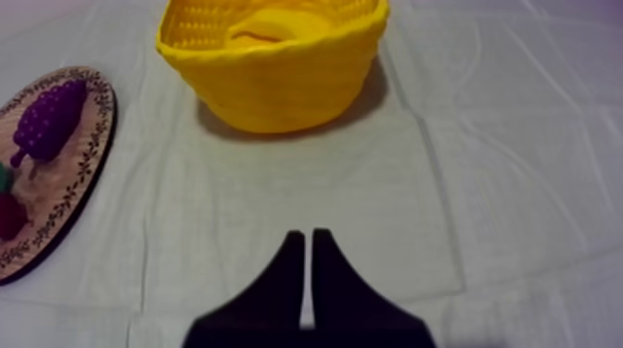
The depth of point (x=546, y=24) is 40.1 cm.
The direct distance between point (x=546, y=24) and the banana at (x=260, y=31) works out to 38.9 cm.
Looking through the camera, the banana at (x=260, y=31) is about 39.4 cm away.
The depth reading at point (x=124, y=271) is 25.2 cm.
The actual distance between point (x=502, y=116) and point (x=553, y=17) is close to 26.1 cm.
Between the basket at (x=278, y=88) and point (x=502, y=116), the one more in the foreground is the basket at (x=278, y=88).
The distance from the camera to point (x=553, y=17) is 41.3 cm.
